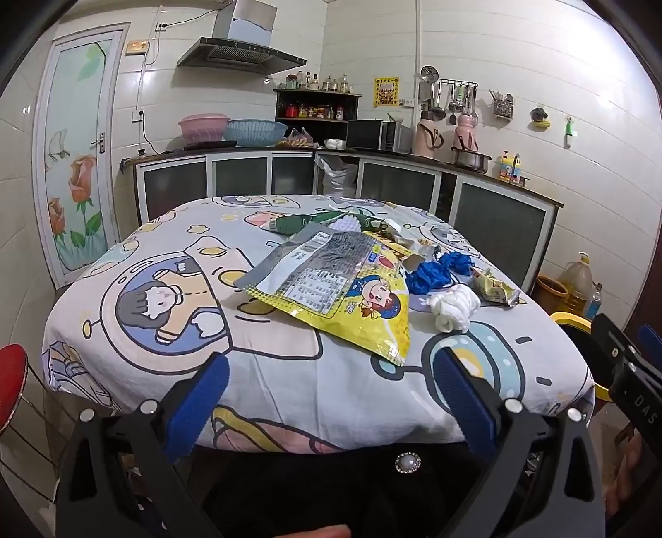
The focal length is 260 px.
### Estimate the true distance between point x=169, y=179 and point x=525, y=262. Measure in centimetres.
approximately 207.1 centimetres

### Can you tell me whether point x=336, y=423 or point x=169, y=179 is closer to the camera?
point x=336, y=423

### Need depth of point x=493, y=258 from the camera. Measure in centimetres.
approximately 127.7 centimetres

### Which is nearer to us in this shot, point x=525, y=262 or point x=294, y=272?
point x=294, y=272

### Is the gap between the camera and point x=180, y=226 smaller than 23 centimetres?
nope

